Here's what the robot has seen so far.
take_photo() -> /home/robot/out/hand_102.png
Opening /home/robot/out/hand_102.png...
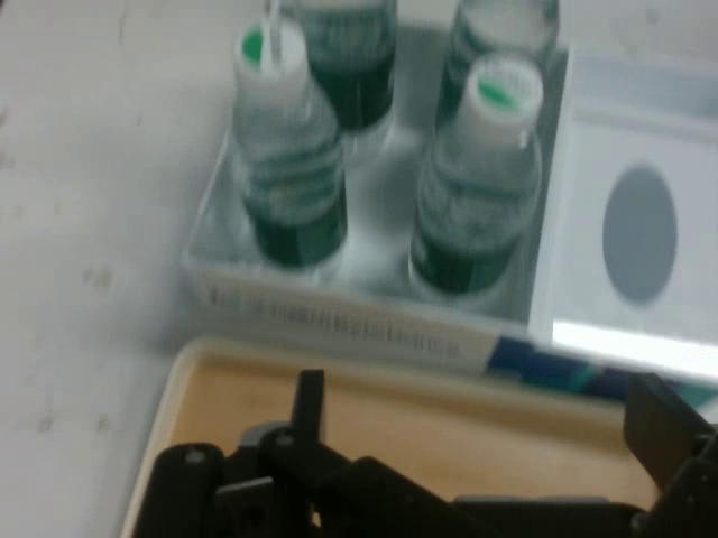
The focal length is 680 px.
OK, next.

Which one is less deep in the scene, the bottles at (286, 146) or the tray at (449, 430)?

The bottles

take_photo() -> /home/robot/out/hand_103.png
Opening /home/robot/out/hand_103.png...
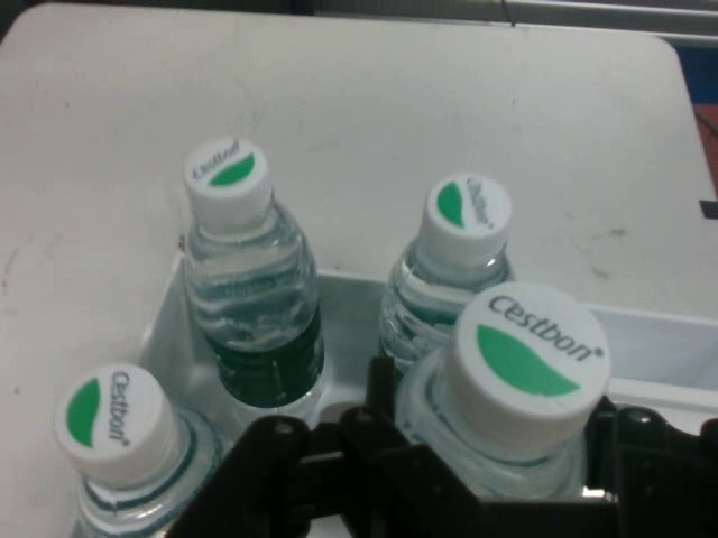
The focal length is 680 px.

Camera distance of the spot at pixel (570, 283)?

46.2 cm

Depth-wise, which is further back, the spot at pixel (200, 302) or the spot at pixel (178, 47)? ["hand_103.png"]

The spot at pixel (178, 47)

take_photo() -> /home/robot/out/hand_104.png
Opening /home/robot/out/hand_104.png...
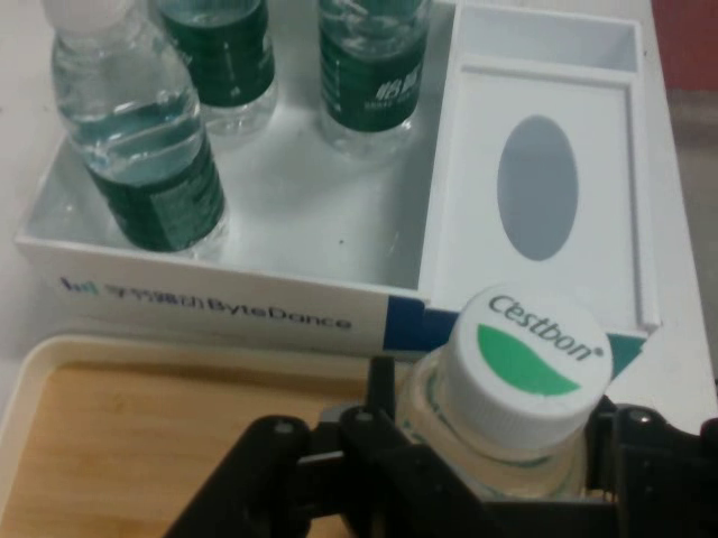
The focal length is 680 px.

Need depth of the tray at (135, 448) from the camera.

35.3 cm

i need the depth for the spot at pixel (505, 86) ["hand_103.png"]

58.3 cm

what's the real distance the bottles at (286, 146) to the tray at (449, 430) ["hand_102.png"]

19.9 cm

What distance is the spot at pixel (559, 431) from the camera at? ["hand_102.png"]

40.8 cm

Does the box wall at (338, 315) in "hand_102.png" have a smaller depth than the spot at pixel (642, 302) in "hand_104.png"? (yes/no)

No

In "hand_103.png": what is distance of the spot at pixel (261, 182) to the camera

25.8 cm

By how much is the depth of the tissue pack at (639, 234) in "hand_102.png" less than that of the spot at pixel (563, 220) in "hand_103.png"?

11.2 cm

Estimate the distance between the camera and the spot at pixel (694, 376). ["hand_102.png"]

34.9 cm

